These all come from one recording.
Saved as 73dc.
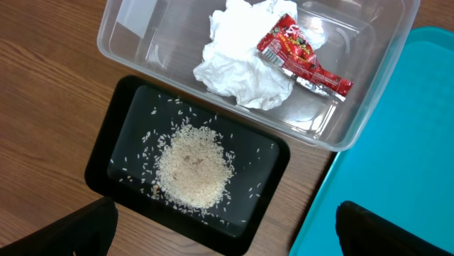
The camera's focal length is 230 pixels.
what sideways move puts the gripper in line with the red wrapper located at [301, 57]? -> Right by 10.0 cm.
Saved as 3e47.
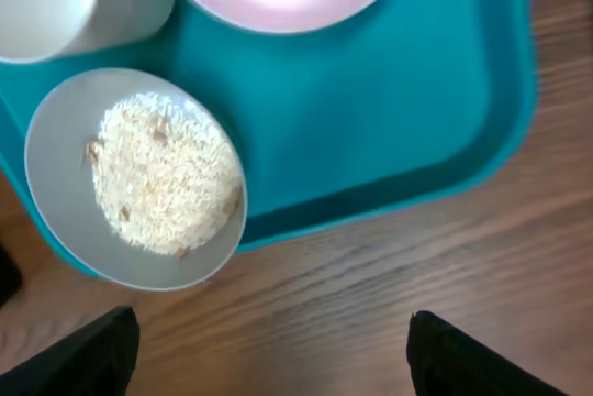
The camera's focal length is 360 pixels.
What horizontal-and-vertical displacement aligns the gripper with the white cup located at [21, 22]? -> Left by 8.9 cm; up by 7.3 cm.
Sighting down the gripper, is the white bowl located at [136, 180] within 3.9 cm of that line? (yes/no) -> No.
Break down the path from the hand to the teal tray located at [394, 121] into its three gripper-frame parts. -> Right by 6.6 cm; up by 2.5 cm; forward by 12.2 cm.
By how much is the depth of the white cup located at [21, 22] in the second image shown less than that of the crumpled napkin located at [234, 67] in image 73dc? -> 20.8 cm.
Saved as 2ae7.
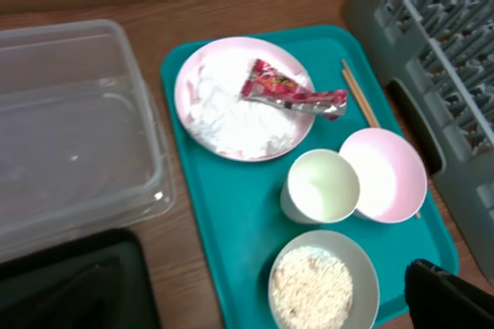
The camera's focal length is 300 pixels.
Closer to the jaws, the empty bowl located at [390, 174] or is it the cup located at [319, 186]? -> The cup.
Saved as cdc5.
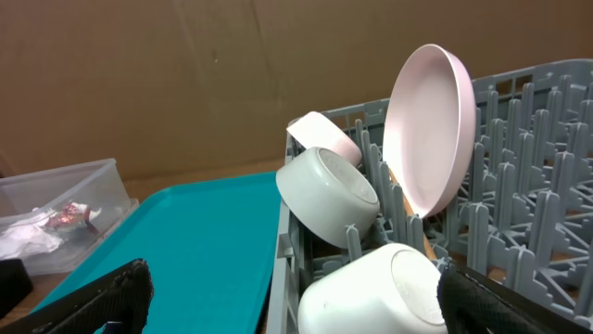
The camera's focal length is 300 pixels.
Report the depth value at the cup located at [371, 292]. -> 17.5 cm.
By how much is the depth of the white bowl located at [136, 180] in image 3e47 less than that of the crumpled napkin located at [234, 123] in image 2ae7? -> 16.6 cm.
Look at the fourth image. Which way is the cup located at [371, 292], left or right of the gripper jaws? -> Right.
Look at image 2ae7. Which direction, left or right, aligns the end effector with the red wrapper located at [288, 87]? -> Right.
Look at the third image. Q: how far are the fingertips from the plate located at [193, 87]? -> 33.8 cm.
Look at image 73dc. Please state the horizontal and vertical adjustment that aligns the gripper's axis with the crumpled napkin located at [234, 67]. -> Right by 0.9 cm; up by 0.5 cm.
